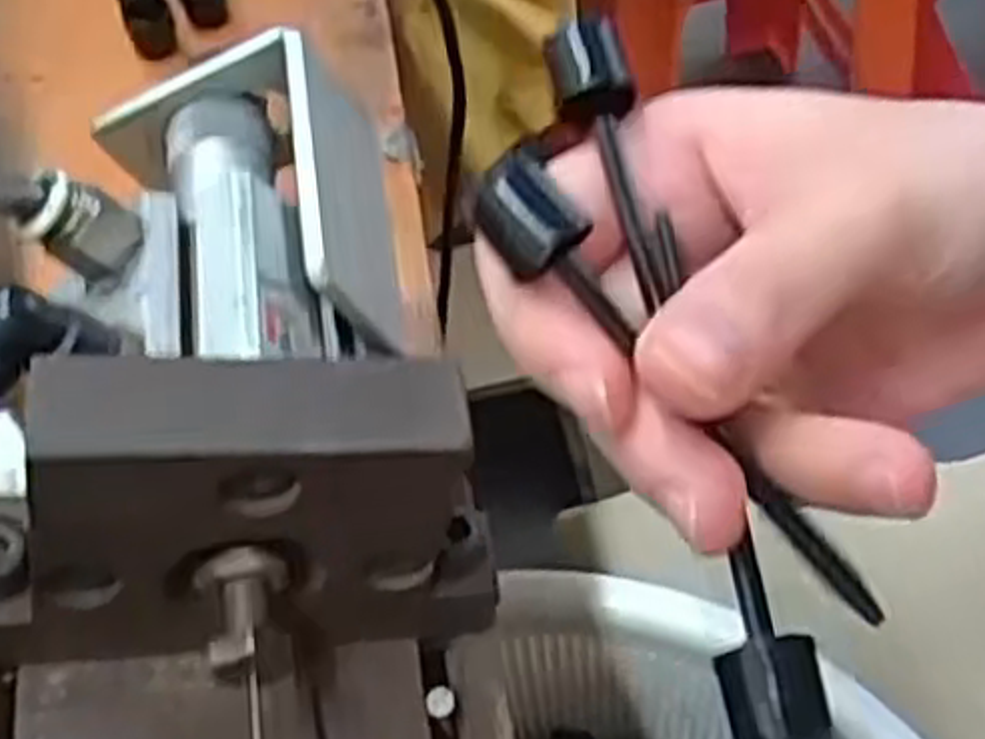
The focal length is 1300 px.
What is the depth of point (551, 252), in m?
0.192
